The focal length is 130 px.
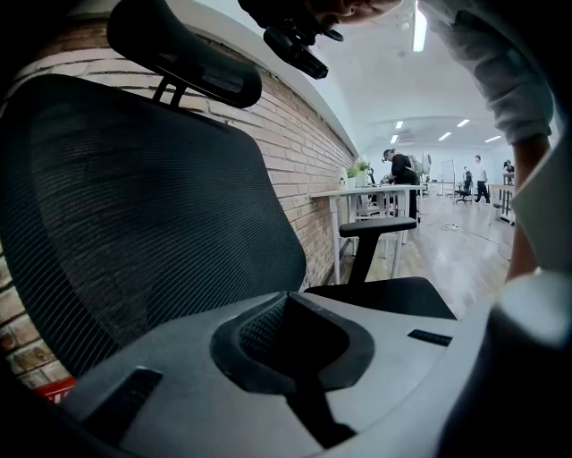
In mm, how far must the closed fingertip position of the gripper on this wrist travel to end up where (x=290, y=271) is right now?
235

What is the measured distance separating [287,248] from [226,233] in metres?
0.174

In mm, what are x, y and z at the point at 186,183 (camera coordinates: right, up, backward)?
(-152, 66, -168)

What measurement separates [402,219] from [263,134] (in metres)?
0.613

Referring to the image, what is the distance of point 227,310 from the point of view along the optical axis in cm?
7.4

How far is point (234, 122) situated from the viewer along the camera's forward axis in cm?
37.4

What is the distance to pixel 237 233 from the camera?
0.239 meters

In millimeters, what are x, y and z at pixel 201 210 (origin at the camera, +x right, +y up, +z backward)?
(-132, 26, -185)

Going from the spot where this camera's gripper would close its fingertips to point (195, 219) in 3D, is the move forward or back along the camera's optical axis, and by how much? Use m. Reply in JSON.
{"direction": "forward", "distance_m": 0.063}

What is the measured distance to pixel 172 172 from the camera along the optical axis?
151 mm

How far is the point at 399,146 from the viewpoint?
3.168m

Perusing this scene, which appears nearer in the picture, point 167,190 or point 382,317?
point 382,317

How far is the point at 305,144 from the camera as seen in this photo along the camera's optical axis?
2.640 feet

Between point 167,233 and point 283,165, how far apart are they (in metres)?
0.584

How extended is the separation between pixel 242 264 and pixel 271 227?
0.125m

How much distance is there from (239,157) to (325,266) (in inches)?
41.70

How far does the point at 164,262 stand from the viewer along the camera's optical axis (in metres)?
0.122

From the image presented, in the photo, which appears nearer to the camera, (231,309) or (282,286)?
(231,309)

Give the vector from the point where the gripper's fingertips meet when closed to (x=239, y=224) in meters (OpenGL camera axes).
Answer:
(-0.100, 0.060, -0.142)

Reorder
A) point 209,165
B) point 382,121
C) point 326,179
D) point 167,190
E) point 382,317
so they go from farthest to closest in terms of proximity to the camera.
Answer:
point 382,121 > point 326,179 > point 209,165 > point 167,190 > point 382,317

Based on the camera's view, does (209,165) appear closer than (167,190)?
No

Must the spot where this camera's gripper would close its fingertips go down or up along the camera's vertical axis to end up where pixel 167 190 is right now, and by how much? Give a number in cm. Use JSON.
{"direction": "up", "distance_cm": 10.3}

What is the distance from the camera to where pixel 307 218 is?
0.820 m

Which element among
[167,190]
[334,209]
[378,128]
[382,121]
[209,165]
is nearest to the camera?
[167,190]

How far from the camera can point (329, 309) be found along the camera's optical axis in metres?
0.075

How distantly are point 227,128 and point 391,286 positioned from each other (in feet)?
2.218

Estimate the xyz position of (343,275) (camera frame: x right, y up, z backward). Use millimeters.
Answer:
(542, -467, -1197)
